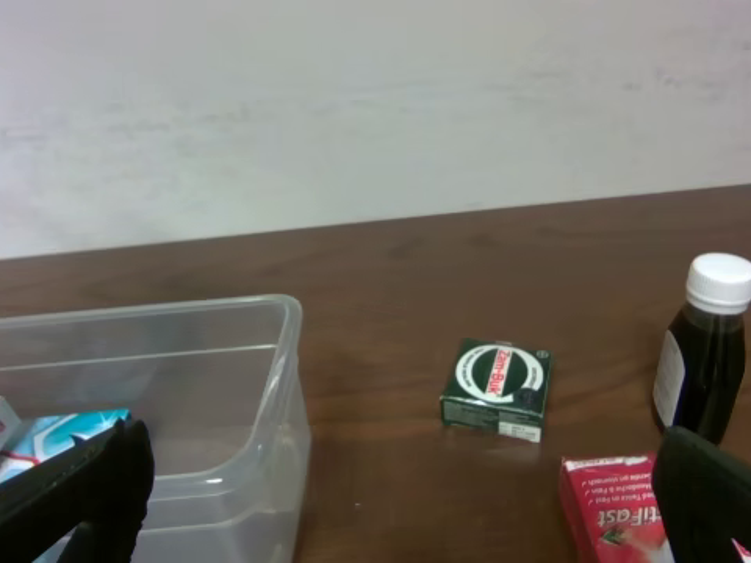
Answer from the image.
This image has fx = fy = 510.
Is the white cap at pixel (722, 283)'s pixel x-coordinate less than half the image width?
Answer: No
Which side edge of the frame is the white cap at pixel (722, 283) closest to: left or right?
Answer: Right
